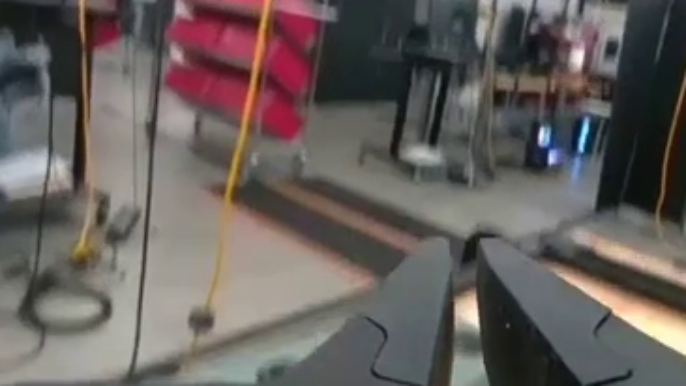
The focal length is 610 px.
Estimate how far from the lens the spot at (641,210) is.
394.5 cm.

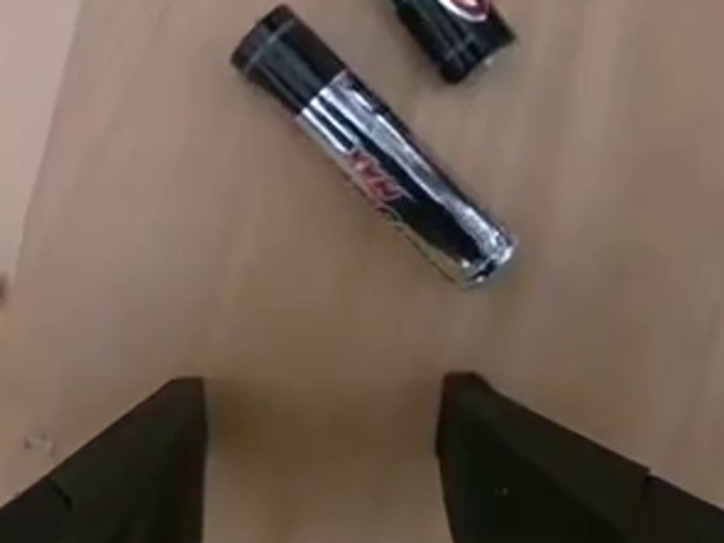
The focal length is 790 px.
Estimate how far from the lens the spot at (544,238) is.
10.4 cm.

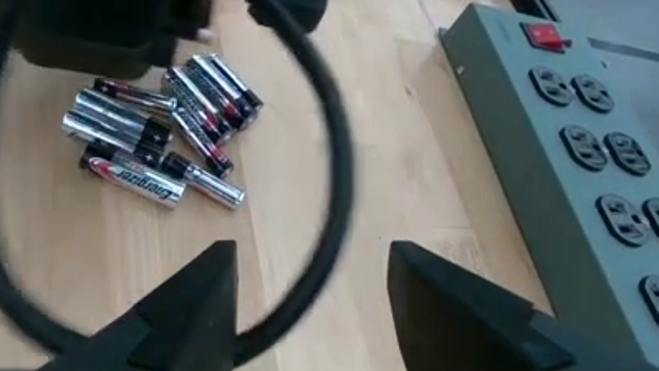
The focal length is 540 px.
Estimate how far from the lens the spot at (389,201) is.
31.5 cm.

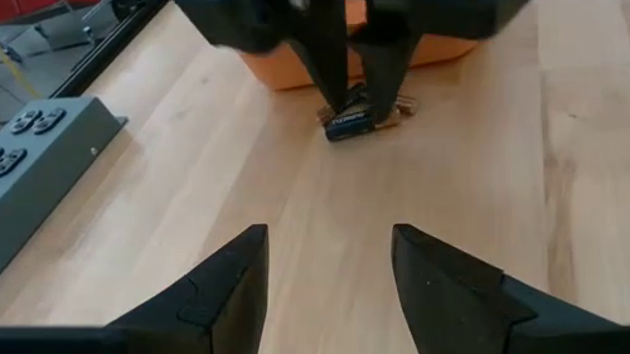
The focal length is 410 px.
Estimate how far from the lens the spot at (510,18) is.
15.0 cm.

